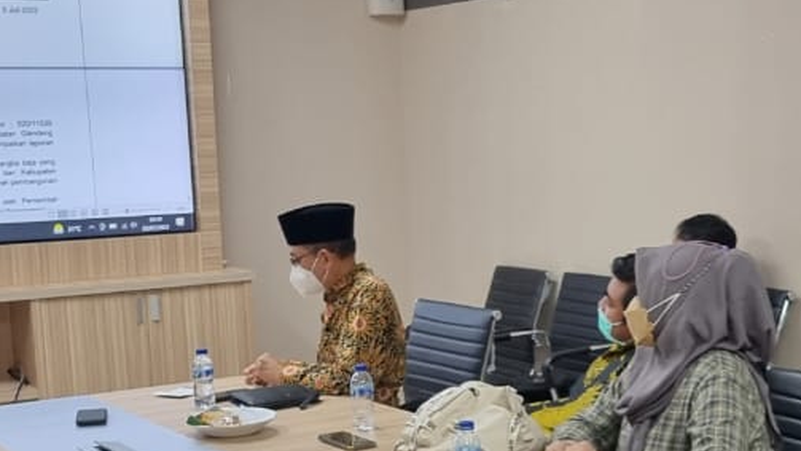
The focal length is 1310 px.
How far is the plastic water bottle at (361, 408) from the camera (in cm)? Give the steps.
Edge pixels: (360, 363), (363, 440)
Real size ~ 21.7 cm
Apparent size = sqrt((363 - 360)**2 + (440 - 363)**2) = 77 px
Depth = focal length * real size / apparent size = 1310 * 21.7 / 77 = 369.2 cm
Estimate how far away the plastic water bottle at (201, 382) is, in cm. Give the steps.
Edge pixels: (201, 347), (203, 410)
Real size ~ 19.4 cm
Apparent size = sqrt((203 - 201)**2 + (410 - 347)**2) = 63 px
Depth = focal length * real size / apparent size = 1310 * 19.4 / 63 = 403.4 cm
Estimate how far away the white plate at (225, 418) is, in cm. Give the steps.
Edge pixels: (186, 419), (274, 419)
Real size ~ 24.3 cm
Apparent size = 274 - 186 = 88 px
Depth = focal length * real size / apparent size = 1310 * 24.3 / 88 = 361.7 cm
